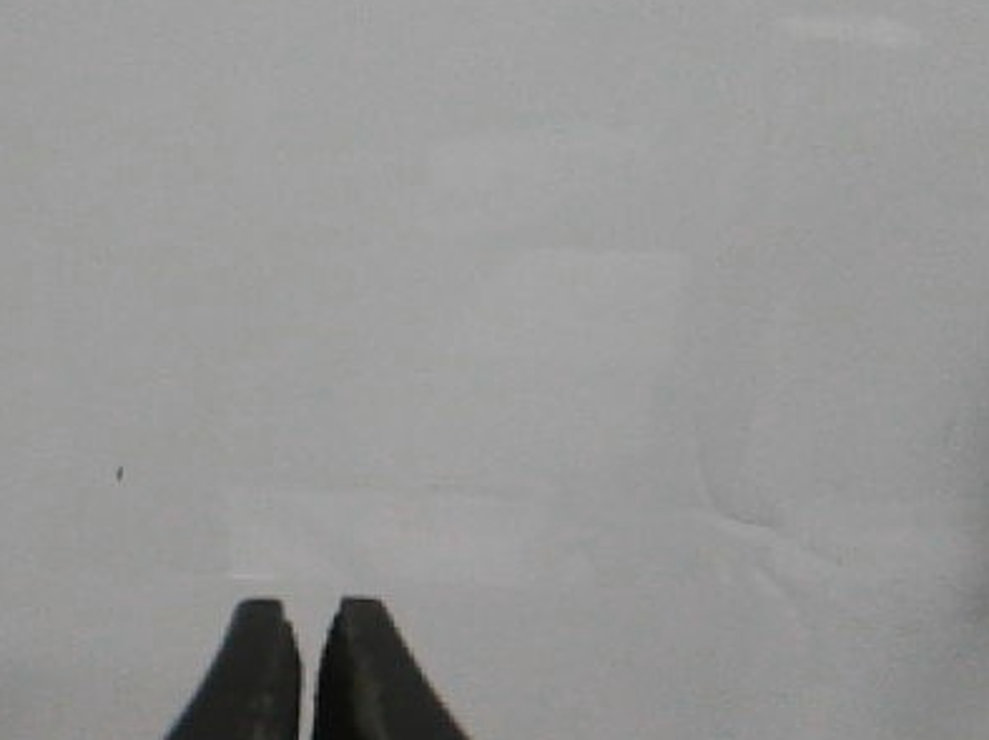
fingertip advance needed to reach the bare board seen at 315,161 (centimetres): 11.6
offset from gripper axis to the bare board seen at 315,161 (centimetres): right: 0.2 and up: 2.5
